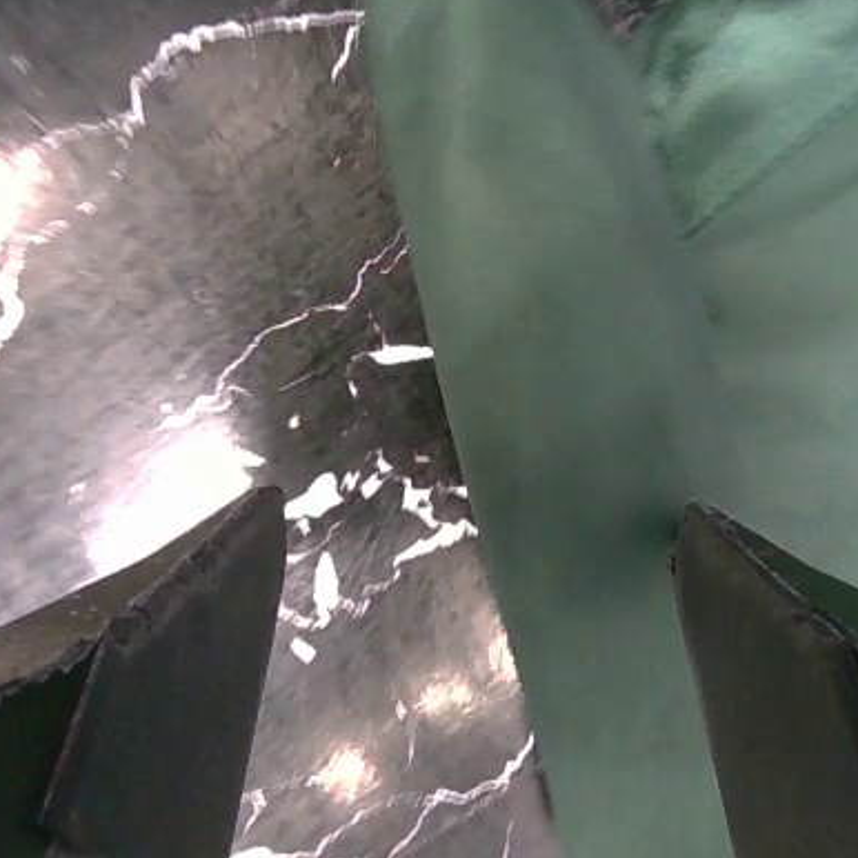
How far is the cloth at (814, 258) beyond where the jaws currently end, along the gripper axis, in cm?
6.2 cm more.
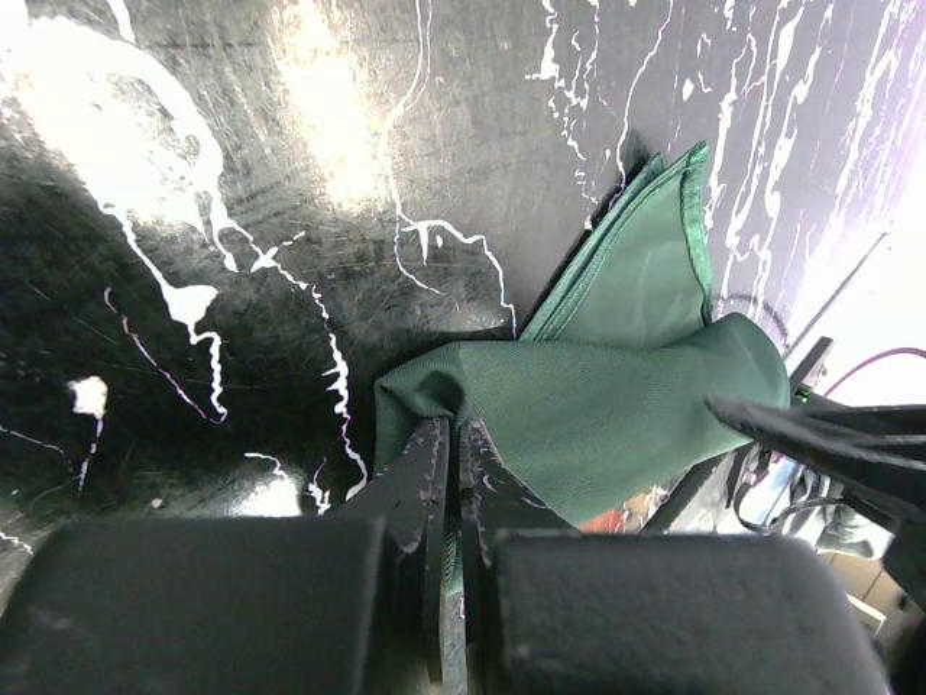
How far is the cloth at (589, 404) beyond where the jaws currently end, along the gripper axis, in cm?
2.4 cm more.
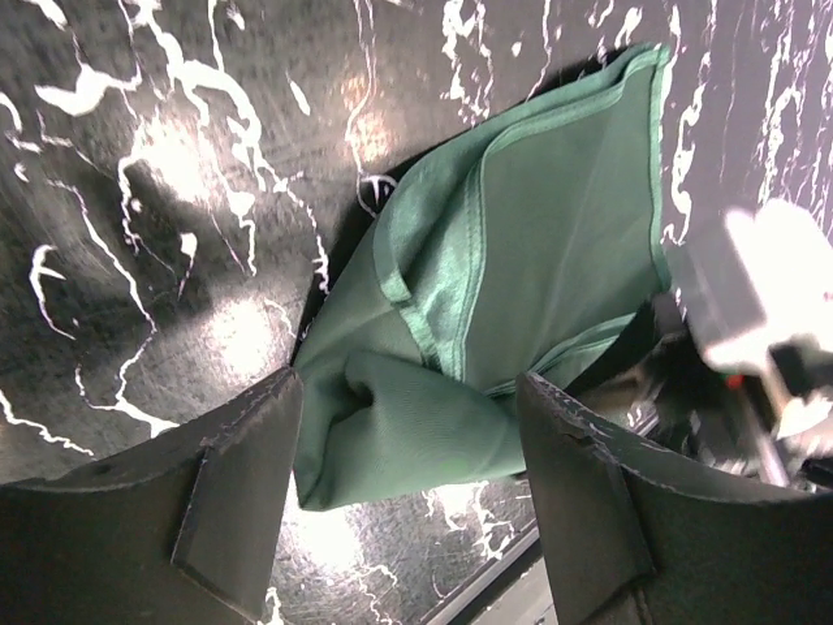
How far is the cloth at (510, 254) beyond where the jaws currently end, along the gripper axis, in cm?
10.3 cm more.
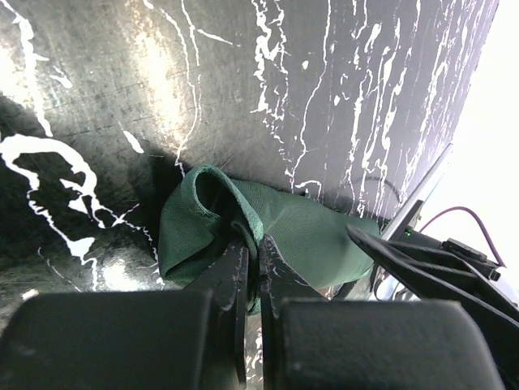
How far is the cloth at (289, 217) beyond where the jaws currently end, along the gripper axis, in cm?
3.9 cm more.
